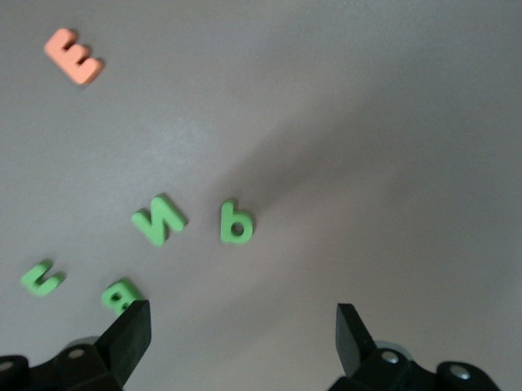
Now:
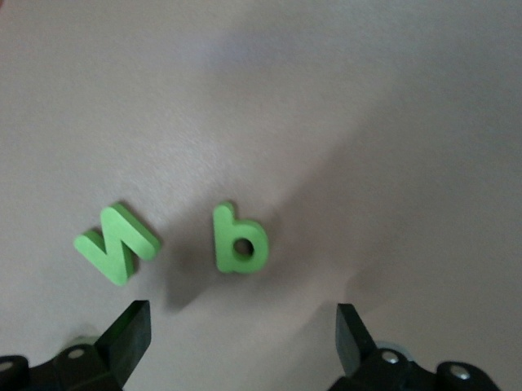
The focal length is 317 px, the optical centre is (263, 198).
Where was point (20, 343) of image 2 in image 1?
[84, 279]
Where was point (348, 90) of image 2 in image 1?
[308, 141]
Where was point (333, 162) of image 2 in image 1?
[296, 181]
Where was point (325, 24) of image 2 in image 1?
[298, 102]
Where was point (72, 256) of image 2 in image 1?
[126, 225]
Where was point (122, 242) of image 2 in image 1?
[163, 219]
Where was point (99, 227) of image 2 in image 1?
[148, 209]
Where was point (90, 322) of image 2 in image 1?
[132, 269]
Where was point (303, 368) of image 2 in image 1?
[268, 305]
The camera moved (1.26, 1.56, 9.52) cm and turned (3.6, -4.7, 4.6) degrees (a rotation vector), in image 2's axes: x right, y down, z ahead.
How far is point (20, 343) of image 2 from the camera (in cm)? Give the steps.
Match in image 1: (84, 279)
Lens distortion: small
Without the rotation = (84, 279) rotated by (-3.6, 4.7, -4.6) degrees = (121, 310)
Shift in x = 121 - 20 = 101 px
Pixels from centre = 121 - 263 = -142 px
Depth = (focal length · move right - pixels from centre · move ahead) / shift = (317 · 1.26 - (-142) · 9.52) / 101 = (399.42 - (-1351.84)) / 101 = 1751.26 / 101 = 17.3 cm
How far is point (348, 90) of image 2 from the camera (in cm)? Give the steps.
Match in image 1: (308, 141)
Lens distortion: small
Without the rotation = (308, 141) rotated by (-3.6, 4.7, -4.6) degrees = (330, 156)
Shift in y = 156 - 90 = 66 px
Pixels from centre = 156 - 198 = -42 px
Depth = (focal length · move down - pixels from centre · move ahead) / shift = (317 · 1.56 - (-42) · 9.52) / 66 = (494.52 - (-399.84)) / 66 = 894.36 / 66 = 13.6 cm
